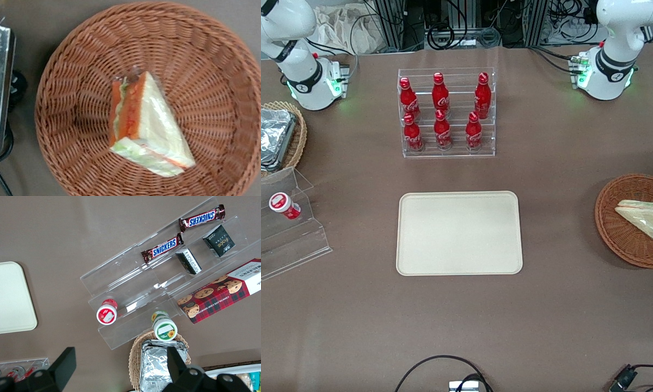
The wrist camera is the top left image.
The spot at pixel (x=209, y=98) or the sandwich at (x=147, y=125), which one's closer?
The sandwich at (x=147, y=125).
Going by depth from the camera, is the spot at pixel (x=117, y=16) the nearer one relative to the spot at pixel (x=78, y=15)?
yes
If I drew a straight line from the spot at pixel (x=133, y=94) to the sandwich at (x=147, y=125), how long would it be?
The distance is about 2.2 inches.
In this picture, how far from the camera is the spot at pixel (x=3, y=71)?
15.2 inches from the camera.
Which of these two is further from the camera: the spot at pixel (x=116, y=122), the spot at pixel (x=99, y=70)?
The spot at pixel (x=99, y=70), I'd say.
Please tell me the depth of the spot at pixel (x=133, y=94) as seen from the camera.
I'd estimate 15.1 inches.
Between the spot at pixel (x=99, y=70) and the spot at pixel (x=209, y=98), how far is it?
Just about 5.8 inches.
